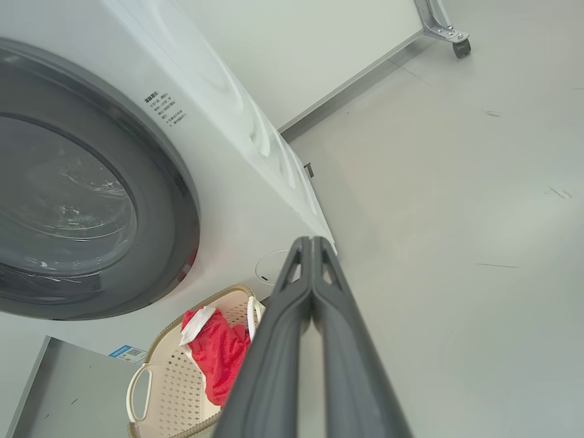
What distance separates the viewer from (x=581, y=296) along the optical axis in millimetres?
374

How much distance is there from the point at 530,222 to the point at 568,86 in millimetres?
360

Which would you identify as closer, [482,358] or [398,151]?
[482,358]

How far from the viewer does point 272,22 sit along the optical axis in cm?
88.7

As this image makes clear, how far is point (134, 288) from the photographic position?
52.9 centimetres

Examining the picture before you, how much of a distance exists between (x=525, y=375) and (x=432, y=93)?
76.4cm

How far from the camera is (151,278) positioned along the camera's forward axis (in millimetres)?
517

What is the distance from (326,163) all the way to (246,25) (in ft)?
1.467

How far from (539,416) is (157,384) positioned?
2.042 ft

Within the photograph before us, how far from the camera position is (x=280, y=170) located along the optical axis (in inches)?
24.56

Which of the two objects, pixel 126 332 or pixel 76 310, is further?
pixel 126 332

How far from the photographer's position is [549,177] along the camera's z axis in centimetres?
50.7

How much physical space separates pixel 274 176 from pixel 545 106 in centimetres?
58.5

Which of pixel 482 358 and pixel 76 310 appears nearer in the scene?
pixel 482 358

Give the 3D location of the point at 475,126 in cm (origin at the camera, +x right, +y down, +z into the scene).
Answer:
(42.2, -21.5, 68.6)

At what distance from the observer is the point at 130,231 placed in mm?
508

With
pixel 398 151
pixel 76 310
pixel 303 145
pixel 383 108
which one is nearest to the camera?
pixel 76 310

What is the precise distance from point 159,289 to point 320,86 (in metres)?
0.818

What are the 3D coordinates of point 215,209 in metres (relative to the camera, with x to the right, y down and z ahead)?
(-0.128, -0.017, 0.503)

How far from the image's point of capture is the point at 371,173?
0.790 m

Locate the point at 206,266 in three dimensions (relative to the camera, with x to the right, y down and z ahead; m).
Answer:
(-0.165, 0.088, 0.572)

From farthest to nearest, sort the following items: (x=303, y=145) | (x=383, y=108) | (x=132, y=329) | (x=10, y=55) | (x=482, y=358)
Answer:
(x=303, y=145) → (x=383, y=108) → (x=132, y=329) → (x=482, y=358) → (x=10, y=55)

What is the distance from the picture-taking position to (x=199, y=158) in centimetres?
44.7
